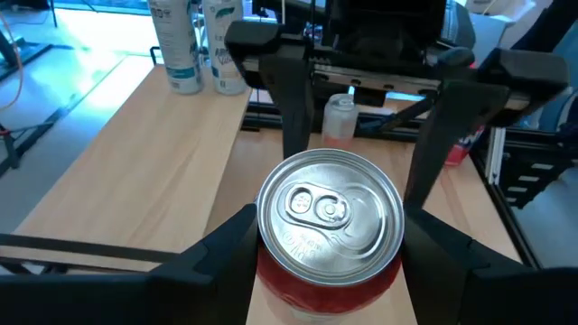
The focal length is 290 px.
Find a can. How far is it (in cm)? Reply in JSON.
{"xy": [181, 32], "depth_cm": 42.1}
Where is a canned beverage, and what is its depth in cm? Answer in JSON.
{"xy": [330, 208], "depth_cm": 10.8}
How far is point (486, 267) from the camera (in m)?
0.06
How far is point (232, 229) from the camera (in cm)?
8.2
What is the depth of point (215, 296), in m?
0.06
